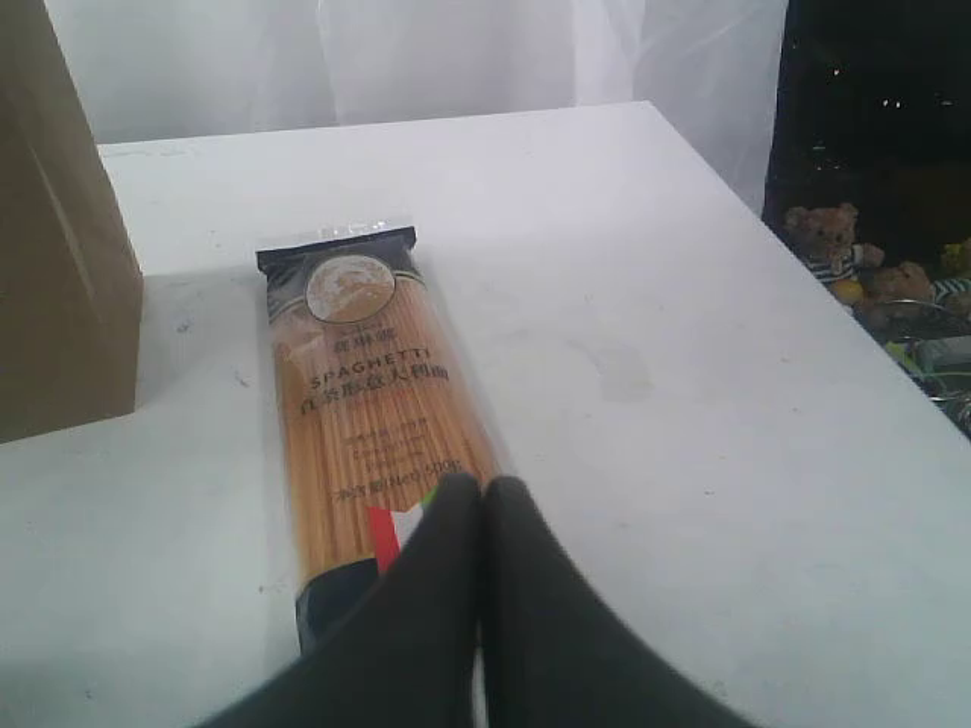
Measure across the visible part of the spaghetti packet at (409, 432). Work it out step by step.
Actual size ≈ 8.8 cm
Opposite edges: (286, 446), (480, 425)
Size in pixels = √((480 - 286)² + (446 - 425)²) = 195 px
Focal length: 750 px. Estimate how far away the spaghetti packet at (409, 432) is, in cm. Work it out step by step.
Depth = focal length × actual size / size in pixels = 750 × 8.8 / 195 = 33.8 cm
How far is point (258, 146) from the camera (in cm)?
66.7
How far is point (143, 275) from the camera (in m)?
0.50
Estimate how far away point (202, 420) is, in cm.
38.0
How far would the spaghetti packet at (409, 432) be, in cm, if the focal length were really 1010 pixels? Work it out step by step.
Depth = focal length × actual size / size in pixels = 1010 × 8.8 / 195 = 45.6 cm
